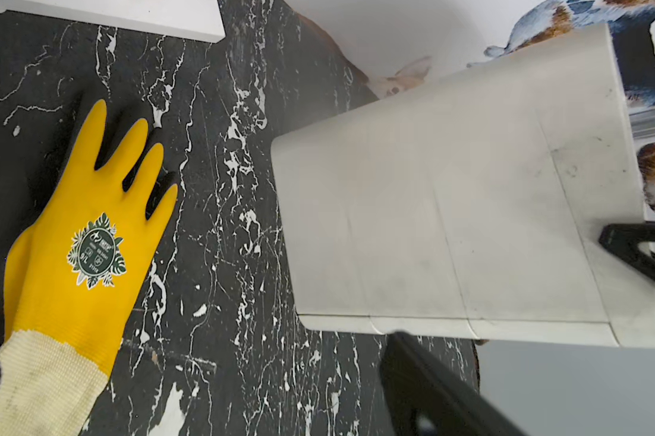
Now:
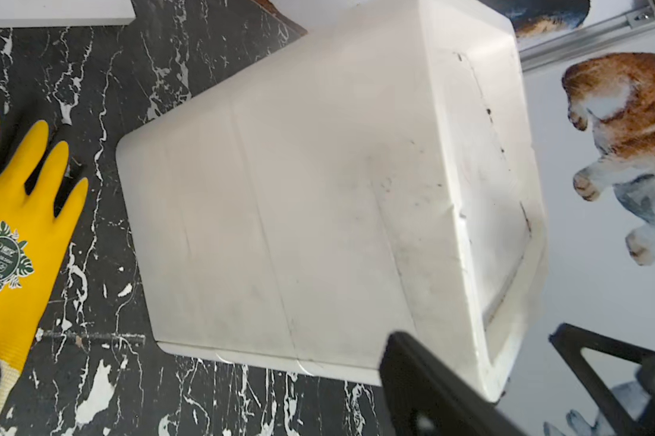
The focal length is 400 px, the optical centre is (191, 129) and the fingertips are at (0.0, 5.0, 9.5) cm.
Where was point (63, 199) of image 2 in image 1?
[155, 203]
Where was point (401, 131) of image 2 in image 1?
[588, 130]
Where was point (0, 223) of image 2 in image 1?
[102, 214]
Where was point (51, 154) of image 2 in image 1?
[148, 154]
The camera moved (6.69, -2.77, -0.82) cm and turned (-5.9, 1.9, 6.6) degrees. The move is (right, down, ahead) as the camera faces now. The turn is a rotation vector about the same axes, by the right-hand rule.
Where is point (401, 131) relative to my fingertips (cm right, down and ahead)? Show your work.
In image 1: (588, 130)
Lens distortion: small
Without the rotation = (588, 130) rotated by (5.9, -1.9, -6.6) degrees = (562, 45)
Shift in x = 562 − 401 = 161 px
Pixels from centre = 562 − 191 = 371 px
Depth = (focal length × move right − pixels from centre × move ahead) ÷ shift = (400 × 6.69 − 371 × (-0.82)) ÷ 161 = (2676 − (-304.22)) ÷ 161 = 2980.22 ÷ 161 = 18.5 cm
Right of the camera = (x − centre x) × depth ÷ focal length = (401 − 191) × 18.5 ÷ 400 = 9.7 cm
Down from the camera = (y − centre y) × depth ÷ focal length = (131 − 129) × 18.5 ÷ 400 = 0.1 cm
Offset = (right, down, depth) − fingertips = (9.7, 0.1, 18.5) − (0.0, 5.0, 9.5) = (9.7, -4.9, 9.0) cm
Between the fingers? no
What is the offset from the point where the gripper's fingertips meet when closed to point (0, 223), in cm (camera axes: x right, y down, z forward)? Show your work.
In image 1: (102, 214)
Lens distortion: small
Without the rotation = (102, 214) rotated by (5.9, -1.9, -6.6) degrees = (98, 183)
Shift in x = 98 − 0 = 98 px
Pixels from centre = 98 − 191 = -93 px
Depth = (focal length × move right − pixels from centre × move ahead) ÷ shift = (400 × 6.69 − (-93) × (-0.82)) ÷ 98 = (2676 − 76.26) ÷ 98 = 2599.74 ÷ 98 = 26.5 cm
Right of the camera ≈ -12.7 cm
Down from the camera ≈ 5.8 cm
Offset = (right, down, depth) − fingertips = (-12.7, 5.8, 26.5) − (0.0, 5.0, 9.5) = (-12.7, 0.8, 17.0) cm
Between the fingers? no
